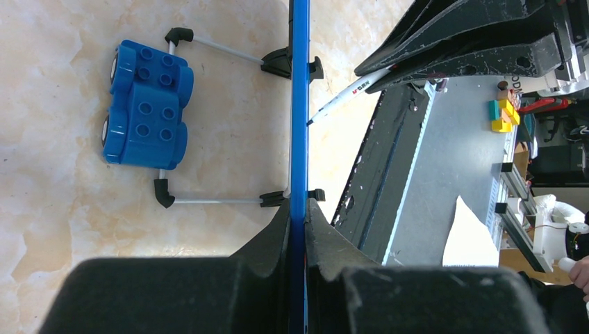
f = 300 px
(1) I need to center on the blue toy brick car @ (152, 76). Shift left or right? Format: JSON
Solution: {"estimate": "left"}
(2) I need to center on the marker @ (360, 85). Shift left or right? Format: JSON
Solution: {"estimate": "right"}
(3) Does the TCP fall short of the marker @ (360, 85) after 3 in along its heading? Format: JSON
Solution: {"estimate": true}
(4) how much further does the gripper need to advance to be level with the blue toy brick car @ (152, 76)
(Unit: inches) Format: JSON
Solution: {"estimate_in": 5}
